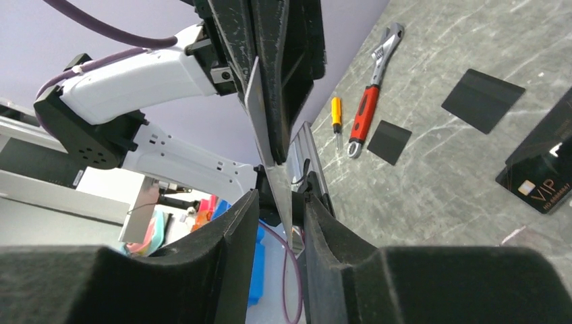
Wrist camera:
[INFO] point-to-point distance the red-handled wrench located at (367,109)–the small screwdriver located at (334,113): 116 mm
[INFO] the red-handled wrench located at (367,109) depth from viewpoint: 506 mm
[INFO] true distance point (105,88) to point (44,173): 785 mm
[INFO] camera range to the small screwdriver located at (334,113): 614 mm
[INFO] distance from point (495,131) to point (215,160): 375 mm
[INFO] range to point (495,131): 295 mm
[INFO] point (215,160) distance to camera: 470 mm
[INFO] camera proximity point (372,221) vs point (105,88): point (105,88)
